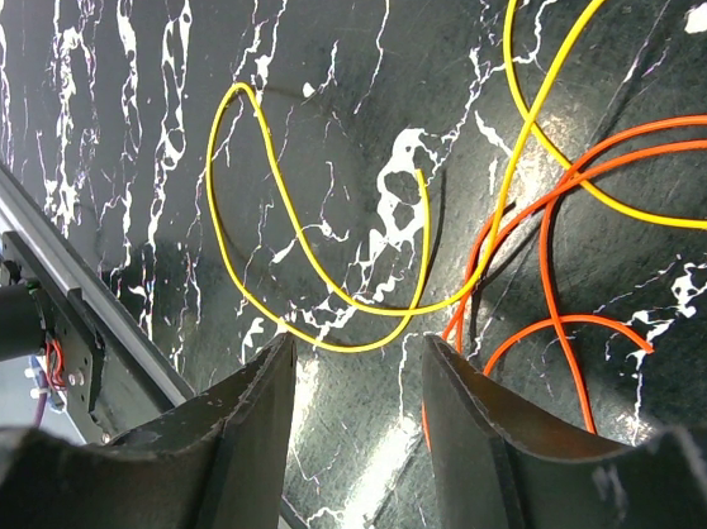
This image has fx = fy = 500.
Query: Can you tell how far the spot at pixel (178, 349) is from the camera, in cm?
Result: 31.2 cm.
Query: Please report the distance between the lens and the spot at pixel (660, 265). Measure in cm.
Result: 13.2 cm.
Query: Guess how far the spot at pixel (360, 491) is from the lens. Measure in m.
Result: 0.222 m.
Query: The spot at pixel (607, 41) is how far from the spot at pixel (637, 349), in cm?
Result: 8.6 cm.
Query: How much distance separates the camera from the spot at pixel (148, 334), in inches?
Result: 13.2 in.
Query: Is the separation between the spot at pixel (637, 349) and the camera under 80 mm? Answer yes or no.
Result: No.
